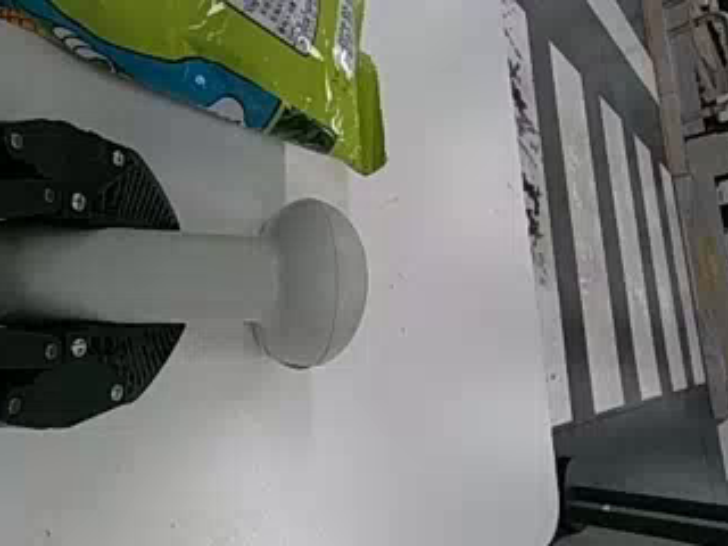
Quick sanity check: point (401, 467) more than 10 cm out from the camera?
yes

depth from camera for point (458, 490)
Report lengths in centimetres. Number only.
34.3

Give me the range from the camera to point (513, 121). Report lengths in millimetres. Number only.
508

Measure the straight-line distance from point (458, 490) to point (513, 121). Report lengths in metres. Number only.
0.355

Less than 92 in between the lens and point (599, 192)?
no

